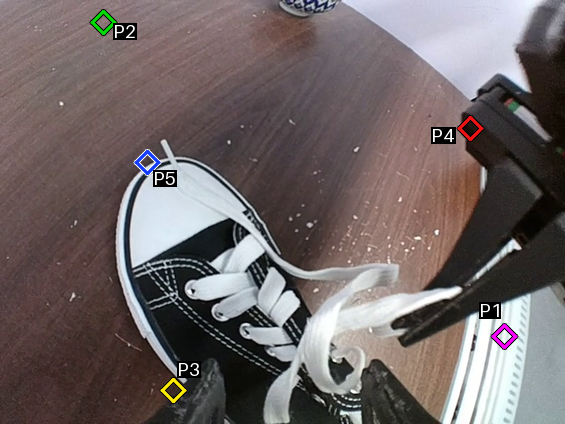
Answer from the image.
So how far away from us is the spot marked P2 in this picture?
About 234 mm from the camera.
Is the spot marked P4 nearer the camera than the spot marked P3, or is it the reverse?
the spot marked P4
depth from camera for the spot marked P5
Looks like 194 mm.
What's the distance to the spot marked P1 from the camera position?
Its depth is about 257 mm.
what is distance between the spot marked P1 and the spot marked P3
Around 329 mm.
